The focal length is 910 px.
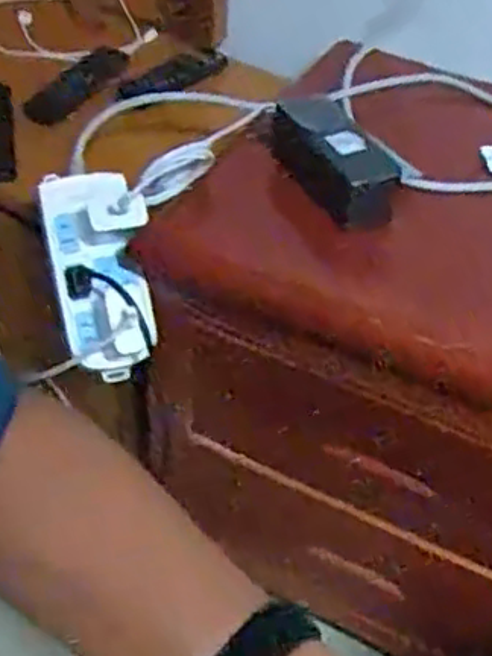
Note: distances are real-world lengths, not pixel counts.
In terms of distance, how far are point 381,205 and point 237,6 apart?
0.88 m

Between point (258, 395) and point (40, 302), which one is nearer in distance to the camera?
point (258, 395)

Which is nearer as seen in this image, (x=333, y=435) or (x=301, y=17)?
(x=333, y=435)

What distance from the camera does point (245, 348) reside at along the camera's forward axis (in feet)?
2.65

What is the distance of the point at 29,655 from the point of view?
2.628 ft

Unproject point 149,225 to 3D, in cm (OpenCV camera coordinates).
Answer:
(-7.9, -8.5, 75.3)

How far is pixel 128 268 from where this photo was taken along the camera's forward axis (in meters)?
0.77

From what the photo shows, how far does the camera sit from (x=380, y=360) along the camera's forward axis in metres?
0.78

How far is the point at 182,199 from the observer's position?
0.77 metres

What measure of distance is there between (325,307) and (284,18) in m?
0.95

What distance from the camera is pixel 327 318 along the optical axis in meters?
0.77

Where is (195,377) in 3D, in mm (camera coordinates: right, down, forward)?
(-46, 45, 836)

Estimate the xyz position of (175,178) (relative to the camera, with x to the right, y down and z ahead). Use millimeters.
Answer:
(-60, -126, 768)

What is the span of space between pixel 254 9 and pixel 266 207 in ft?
3.00

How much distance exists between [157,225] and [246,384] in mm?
173

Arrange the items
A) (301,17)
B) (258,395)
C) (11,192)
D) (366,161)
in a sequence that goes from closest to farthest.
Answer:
(366,161), (258,395), (11,192), (301,17)

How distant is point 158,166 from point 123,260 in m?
0.09

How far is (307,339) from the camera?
0.79 metres

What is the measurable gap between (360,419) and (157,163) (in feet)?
0.95

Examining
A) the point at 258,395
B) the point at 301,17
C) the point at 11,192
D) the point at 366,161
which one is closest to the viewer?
the point at 366,161

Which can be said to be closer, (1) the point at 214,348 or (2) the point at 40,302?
(1) the point at 214,348

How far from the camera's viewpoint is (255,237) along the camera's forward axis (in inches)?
29.84

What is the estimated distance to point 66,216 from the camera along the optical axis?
2.465 ft
